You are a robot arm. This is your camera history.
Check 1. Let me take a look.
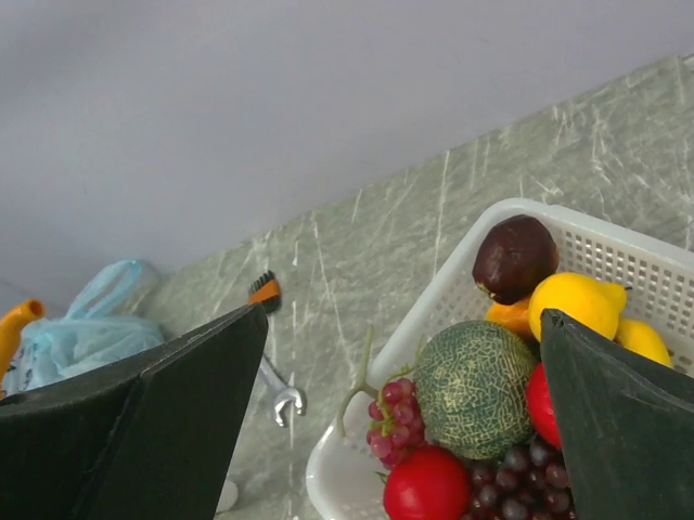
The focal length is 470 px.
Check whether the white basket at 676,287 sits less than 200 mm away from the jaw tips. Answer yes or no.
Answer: no
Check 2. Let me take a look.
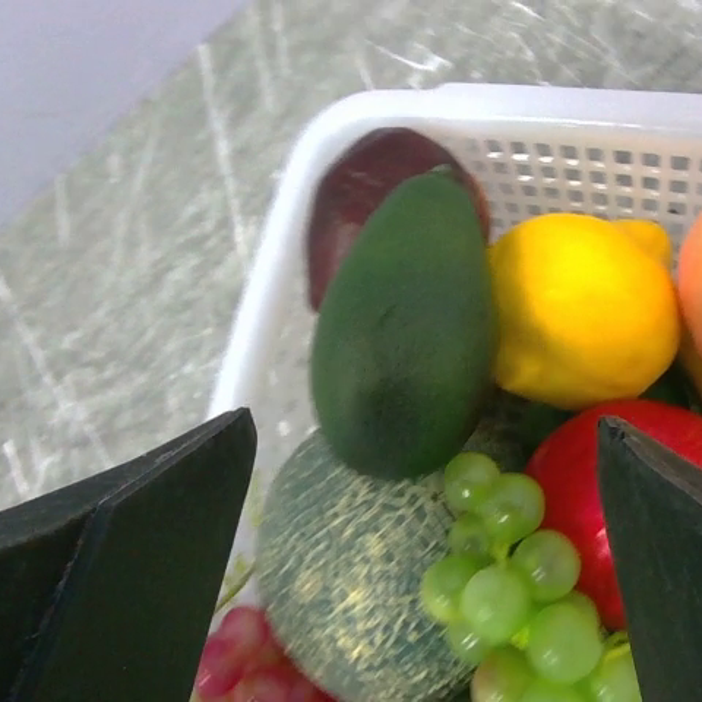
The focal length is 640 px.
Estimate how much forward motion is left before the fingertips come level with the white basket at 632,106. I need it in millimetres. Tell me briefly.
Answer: The white basket at 632,106: 130 mm.
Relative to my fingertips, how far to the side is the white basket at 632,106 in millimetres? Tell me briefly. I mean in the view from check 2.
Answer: 73 mm right, roughly.
